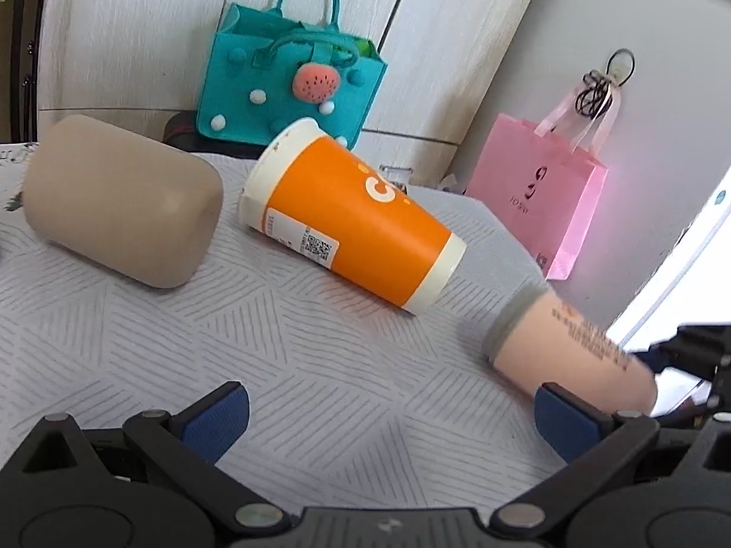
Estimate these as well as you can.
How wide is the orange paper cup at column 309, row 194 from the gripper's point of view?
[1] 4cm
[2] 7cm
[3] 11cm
[2] 7cm
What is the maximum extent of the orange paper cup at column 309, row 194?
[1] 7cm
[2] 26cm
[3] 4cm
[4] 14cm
[4] 14cm
